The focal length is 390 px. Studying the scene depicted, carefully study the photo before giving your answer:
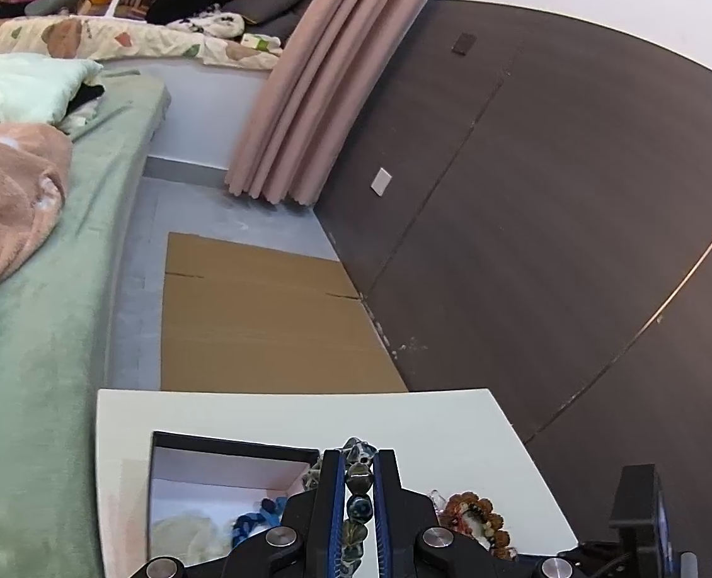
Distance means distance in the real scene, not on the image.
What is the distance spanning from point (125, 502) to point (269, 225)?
145.9 cm

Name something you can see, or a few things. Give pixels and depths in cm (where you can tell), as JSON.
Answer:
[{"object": "dark beaded bracelet", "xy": [356, 503]}, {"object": "open black box", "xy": [202, 459], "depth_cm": 20.2}, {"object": "dark wood wall", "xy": [605, 238], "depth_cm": 69.5}]

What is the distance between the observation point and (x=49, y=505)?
0.515ft

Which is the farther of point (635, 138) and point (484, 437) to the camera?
point (635, 138)

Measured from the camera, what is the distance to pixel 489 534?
27.8cm

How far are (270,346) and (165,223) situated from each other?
65.9cm

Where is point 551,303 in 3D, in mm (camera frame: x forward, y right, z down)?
(784, 431, 17)

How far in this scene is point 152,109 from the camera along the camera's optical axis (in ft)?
2.855

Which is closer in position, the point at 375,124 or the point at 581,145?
the point at 581,145

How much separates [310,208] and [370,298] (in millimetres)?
733

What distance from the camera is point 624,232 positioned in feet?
2.158

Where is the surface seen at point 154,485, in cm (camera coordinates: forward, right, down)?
(20.5, -13.3, 12.2)

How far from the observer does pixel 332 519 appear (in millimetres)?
76

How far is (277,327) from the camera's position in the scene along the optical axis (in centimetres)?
109.2

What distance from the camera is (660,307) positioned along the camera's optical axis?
57.2 centimetres

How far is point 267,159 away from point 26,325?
1380mm

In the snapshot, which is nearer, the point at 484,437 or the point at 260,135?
the point at 484,437

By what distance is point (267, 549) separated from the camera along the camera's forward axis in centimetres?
6.3
